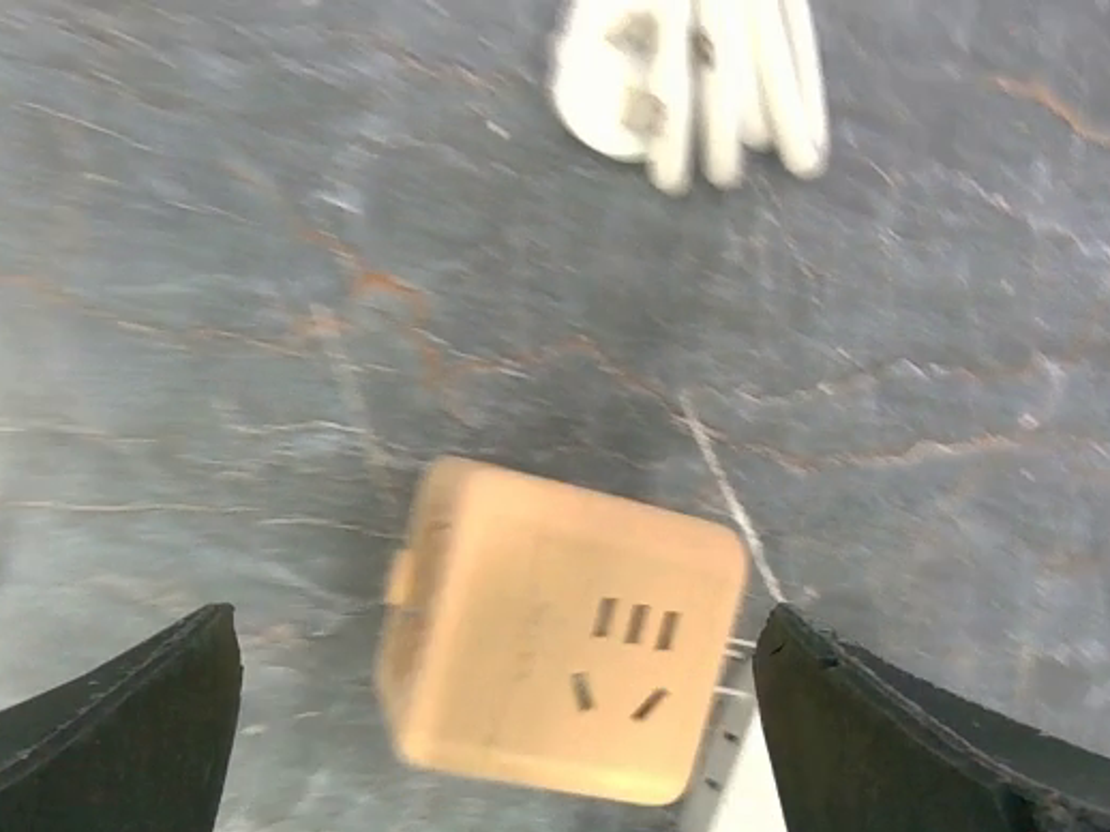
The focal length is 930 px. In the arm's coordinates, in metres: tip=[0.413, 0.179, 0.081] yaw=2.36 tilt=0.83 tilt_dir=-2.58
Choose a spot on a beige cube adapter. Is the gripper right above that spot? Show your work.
Beige cube adapter: at (566, 590)
Spot straight below the gripper: (478, 605)
Error right in the picture ≈ 0.016 m
Error up in the picture ≈ 0.002 m
Picture right, in the arm's axes = (cos(yaw), sin(yaw)) = (cos(2.36), sin(2.36)) = (-0.710, 0.704)
Picture up, in the arm's axes = (-sin(yaw), cos(yaw)) = (-0.704, -0.710)
Move = error right × picture right + error up × picture up = 0.016 × (-0.710, 0.704) + 0.002 × (-0.704, -0.710) = (-0.013, 0.010) m
Goal = tip + move = (0.413, 0.179) + (-0.013, 0.010) = (0.400, 0.189) m
Length of the move = √((-0.013)² + 0.010²) = 0.016 m
Lined up (within 0.02 m)? 0.016 < 0.02, so yes
